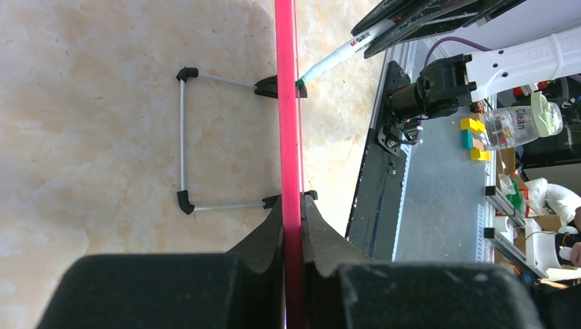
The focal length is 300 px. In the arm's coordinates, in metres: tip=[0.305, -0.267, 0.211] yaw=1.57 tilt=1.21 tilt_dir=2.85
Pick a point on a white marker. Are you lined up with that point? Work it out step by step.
White marker: pixel (360, 42)
Where the gripper would land, going straight down: (180, 219)
Offset right in the picture ≈ 0.048 m
Offset up in the picture ≈ 0.109 m
Picture right, in the arm's axes = (cos(yaw), sin(yaw)) = (cos(1.57), sin(1.57)) = (0.001, 1.000)
Picture up, in the arm's axes = (-sin(yaw), cos(yaw)) = (-1.000, 0.001)
Move = offset right × picture right + offset up × picture up = 0.048 × (0.001, 1.000) + 0.109 × (-1.000, 0.001) = (-0.109, 0.048) m
Target = tip + move = (0.305, -0.267) + (-0.109, 0.048) = (0.196, -0.219) m
Distance to move = √((-0.109)² + 0.048²) = 0.119 m
Lined up (within 0.02 m)? 0.119 ≥ 0.02, so no
